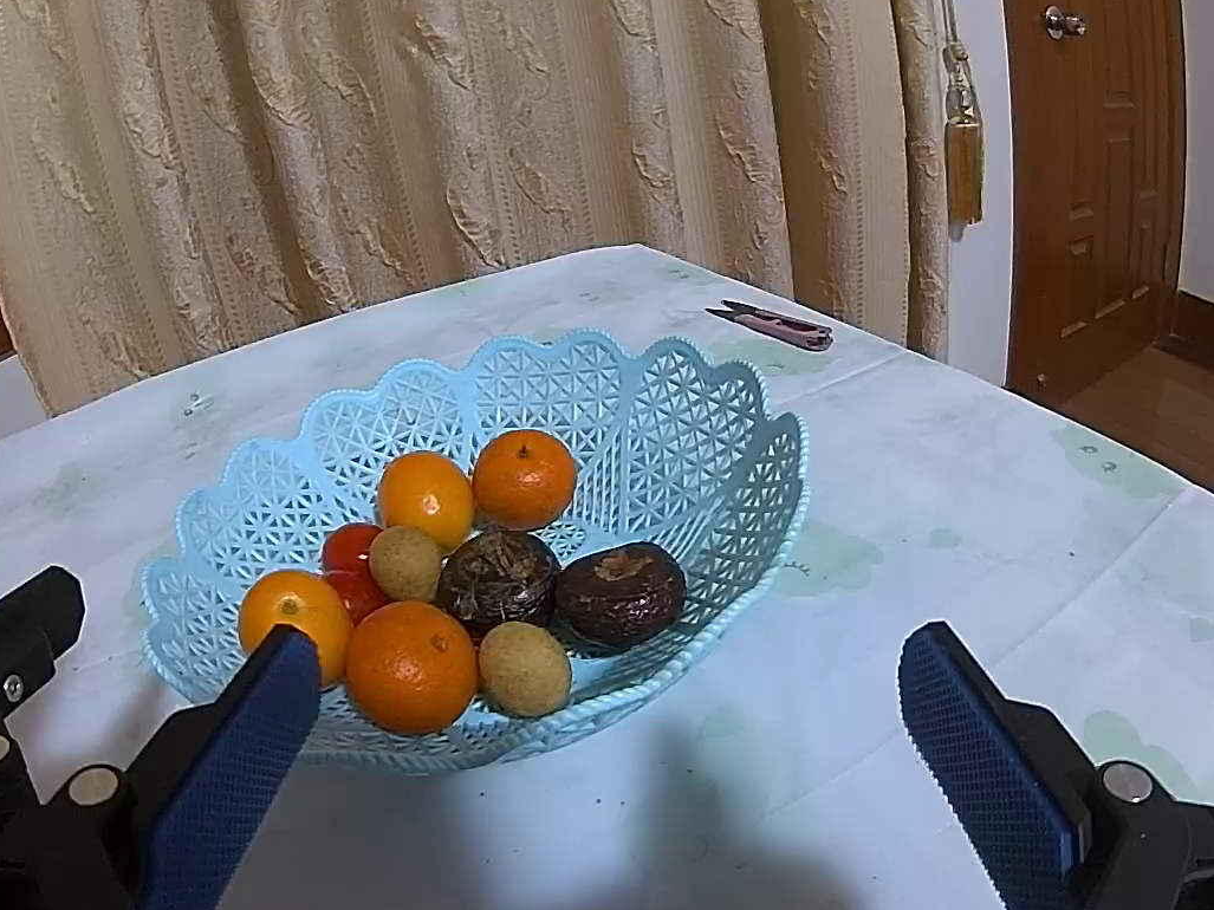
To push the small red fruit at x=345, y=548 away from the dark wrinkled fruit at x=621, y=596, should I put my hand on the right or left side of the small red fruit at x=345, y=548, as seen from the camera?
Right
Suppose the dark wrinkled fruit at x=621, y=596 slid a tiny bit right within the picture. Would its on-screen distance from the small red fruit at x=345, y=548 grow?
Yes
